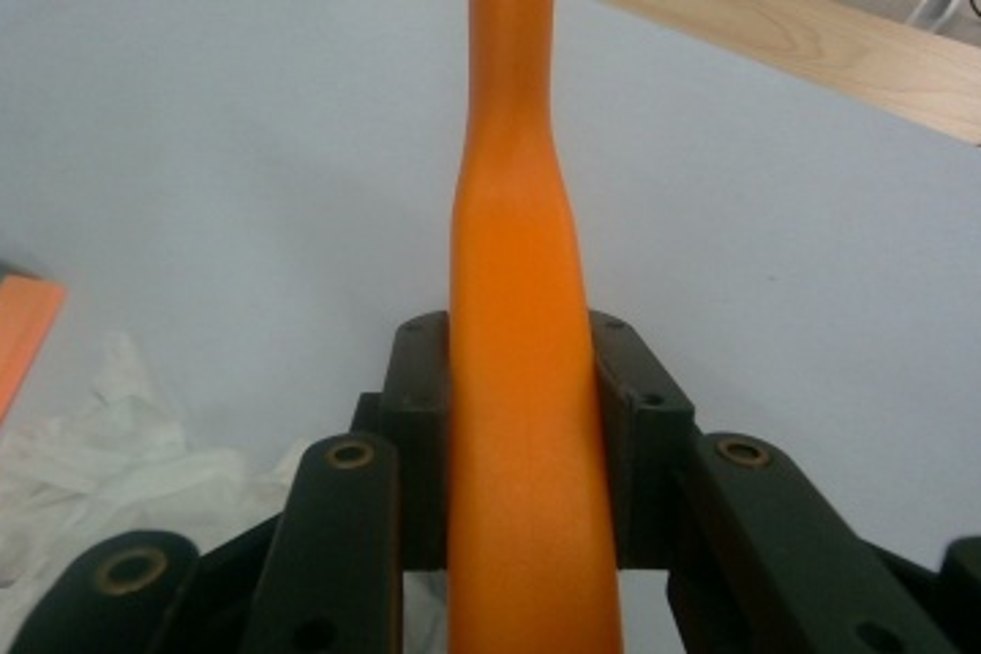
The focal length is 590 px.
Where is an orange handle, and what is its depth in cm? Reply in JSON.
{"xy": [532, 540], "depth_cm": 7.5}
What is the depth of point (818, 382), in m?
0.165
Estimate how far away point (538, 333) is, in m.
0.092
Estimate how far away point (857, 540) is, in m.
0.056
